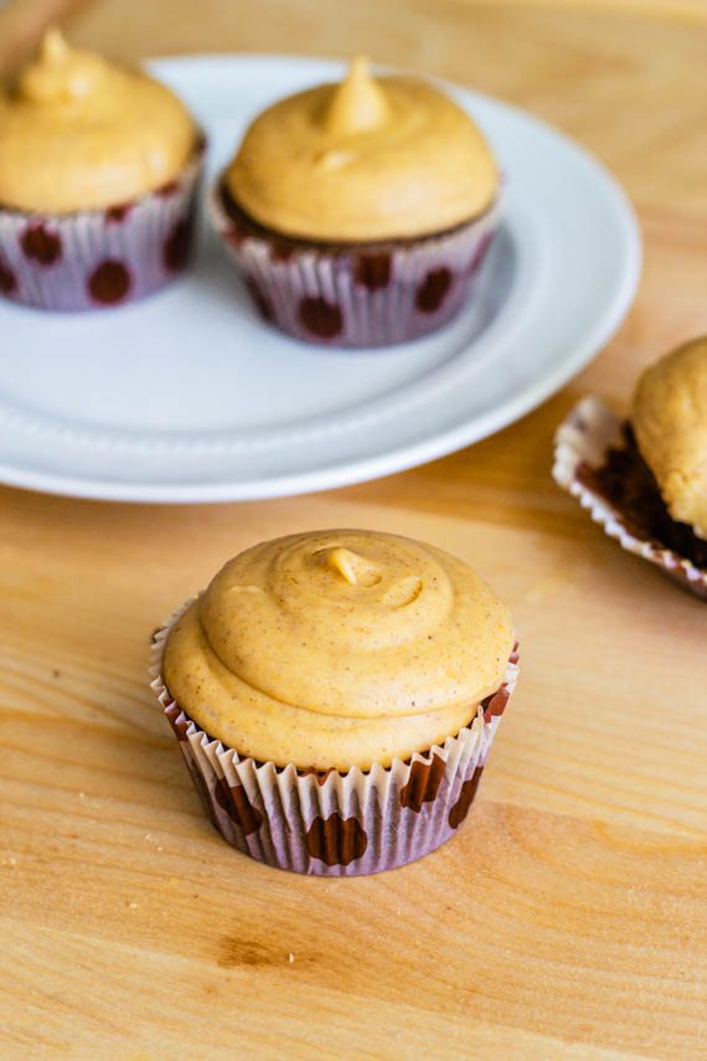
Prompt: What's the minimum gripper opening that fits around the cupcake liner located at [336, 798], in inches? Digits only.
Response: 2.3

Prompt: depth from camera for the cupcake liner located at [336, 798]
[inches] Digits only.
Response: 15.4

